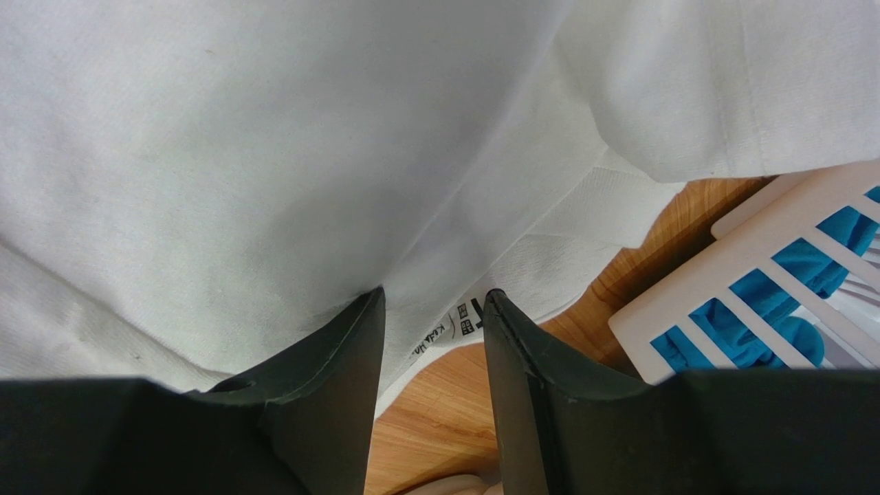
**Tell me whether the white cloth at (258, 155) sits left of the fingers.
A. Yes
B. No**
A. Yes

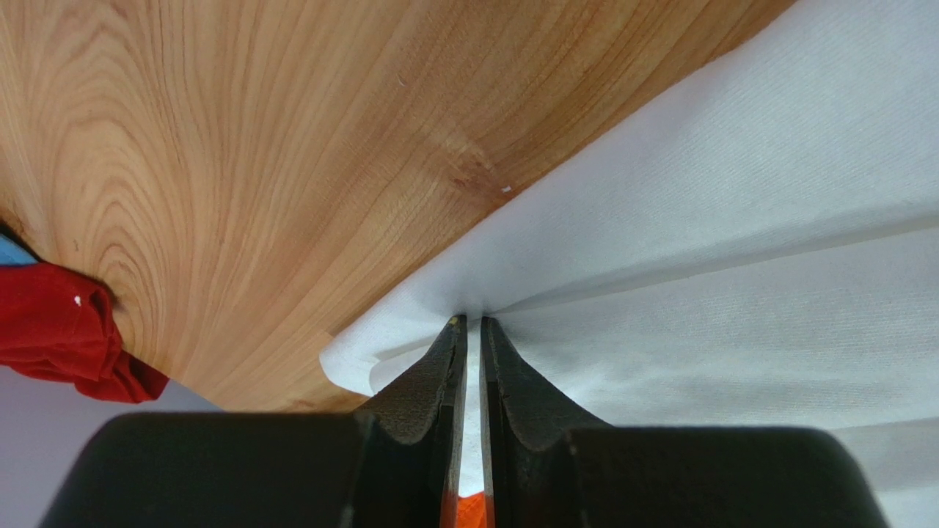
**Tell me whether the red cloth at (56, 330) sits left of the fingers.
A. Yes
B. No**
A. Yes

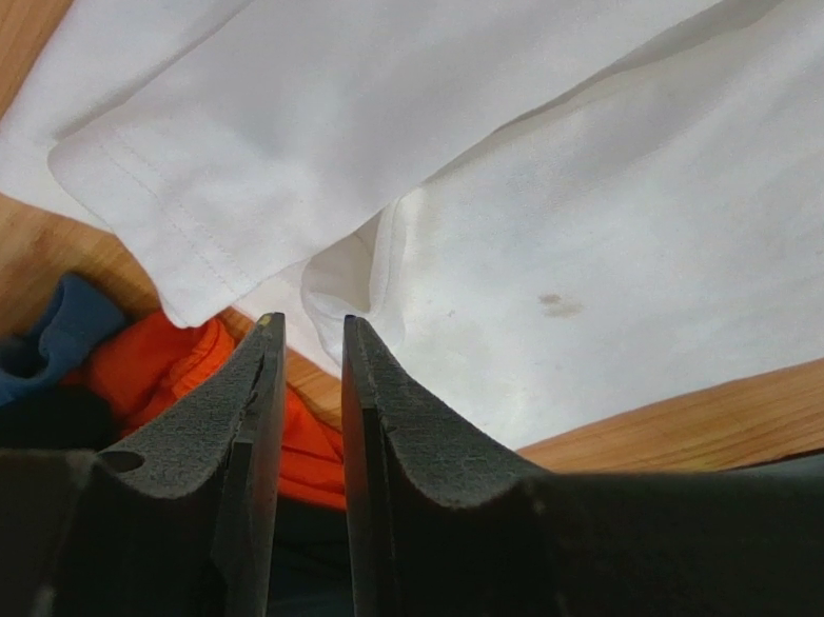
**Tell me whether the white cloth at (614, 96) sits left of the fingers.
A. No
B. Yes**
A. No

